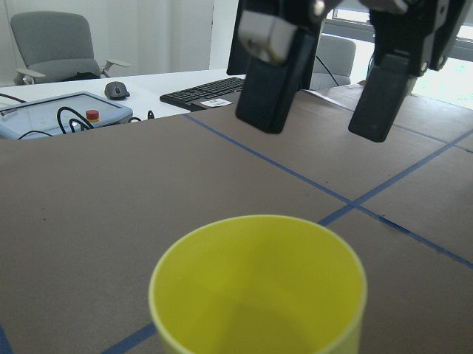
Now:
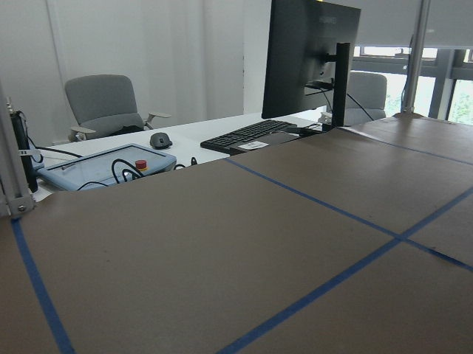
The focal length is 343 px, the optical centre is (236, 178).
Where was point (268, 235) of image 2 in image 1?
[222, 197]
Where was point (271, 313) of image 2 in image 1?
hidden
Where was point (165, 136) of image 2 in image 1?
[122, 86]
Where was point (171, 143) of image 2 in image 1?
[128, 94]
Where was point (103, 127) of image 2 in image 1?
[54, 72]
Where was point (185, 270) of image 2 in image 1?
[131, 230]
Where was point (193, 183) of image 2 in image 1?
[147, 138]
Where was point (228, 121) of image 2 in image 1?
[191, 75]
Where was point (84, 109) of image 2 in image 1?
[33, 50]
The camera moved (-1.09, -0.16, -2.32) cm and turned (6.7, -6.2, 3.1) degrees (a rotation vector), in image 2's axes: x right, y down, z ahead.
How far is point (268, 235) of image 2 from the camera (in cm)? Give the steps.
Match in image 1: (222, 197)
Lens distortion: small
Without the rotation = (222, 197) rotated by (-6.7, 6.2, -3.1) degrees = (261, 237)
Shift in x = 261 - 268 = -7 px, too small to triangulate
Estimated depth ≈ 45.9 cm
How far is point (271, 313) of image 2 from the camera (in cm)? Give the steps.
Match in image 1: hidden, so can't triangulate
Estimated depth ≈ 33.0 cm
